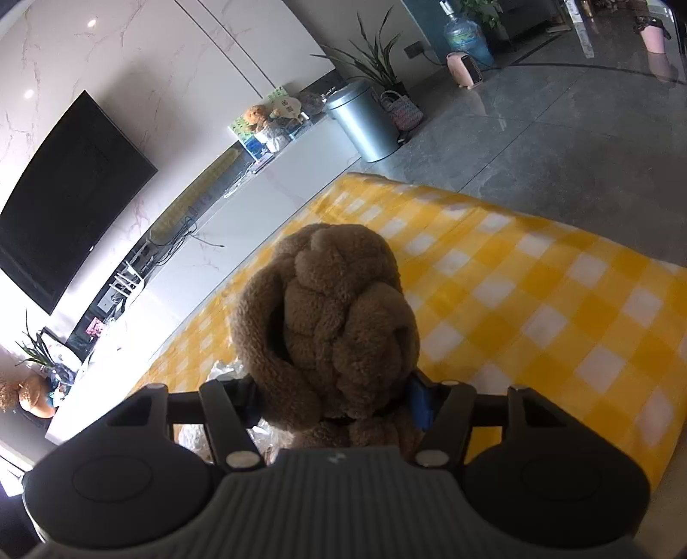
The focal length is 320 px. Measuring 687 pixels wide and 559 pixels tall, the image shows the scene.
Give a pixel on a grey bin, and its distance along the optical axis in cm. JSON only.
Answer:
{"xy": [365, 121], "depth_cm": 138.8}

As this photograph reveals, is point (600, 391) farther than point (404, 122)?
No

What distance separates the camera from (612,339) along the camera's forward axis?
0.510 feet

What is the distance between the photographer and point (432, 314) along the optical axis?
10.44 inches

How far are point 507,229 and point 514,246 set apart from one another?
25mm

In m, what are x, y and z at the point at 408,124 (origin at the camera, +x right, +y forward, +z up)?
(0.369, 1.529, 0.882)

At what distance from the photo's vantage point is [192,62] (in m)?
1.293

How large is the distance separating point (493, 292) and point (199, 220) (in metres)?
1.665

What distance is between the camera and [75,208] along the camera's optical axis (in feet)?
4.171

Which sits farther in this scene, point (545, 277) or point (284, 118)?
point (284, 118)

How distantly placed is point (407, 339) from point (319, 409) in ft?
0.129

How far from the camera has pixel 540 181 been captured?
2.665 ft

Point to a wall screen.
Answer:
(65, 194)

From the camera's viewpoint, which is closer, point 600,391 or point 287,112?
point 600,391

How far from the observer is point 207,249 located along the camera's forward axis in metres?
1.574

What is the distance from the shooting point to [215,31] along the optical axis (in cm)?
125.1

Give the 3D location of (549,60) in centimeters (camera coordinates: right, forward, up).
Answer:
(131.7, 128.6, 142.9)

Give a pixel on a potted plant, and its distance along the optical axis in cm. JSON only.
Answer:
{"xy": [374, 65], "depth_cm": 151.9}

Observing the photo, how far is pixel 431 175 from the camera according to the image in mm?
1176

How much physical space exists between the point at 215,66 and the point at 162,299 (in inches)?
52.26

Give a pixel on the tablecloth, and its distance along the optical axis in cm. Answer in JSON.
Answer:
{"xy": [537, 301], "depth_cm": 21.1}

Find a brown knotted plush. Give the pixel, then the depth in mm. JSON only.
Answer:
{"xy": [331, 318], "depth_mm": 103}
